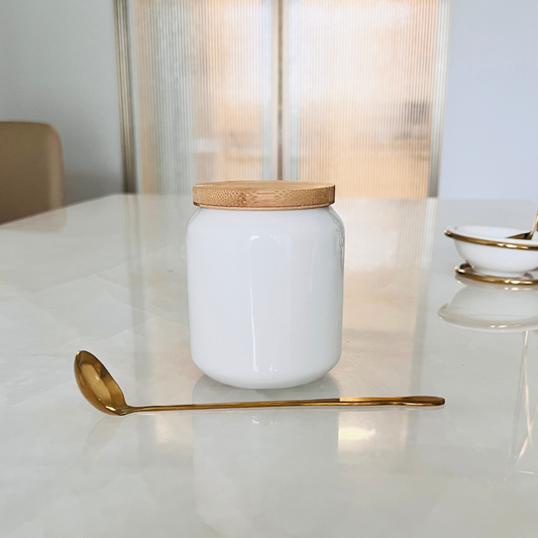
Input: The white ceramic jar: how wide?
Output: 92 millimetres or so.
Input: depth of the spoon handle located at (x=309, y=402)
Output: 512 millimetres.
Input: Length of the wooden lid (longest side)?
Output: About 82 millimetres, I think.
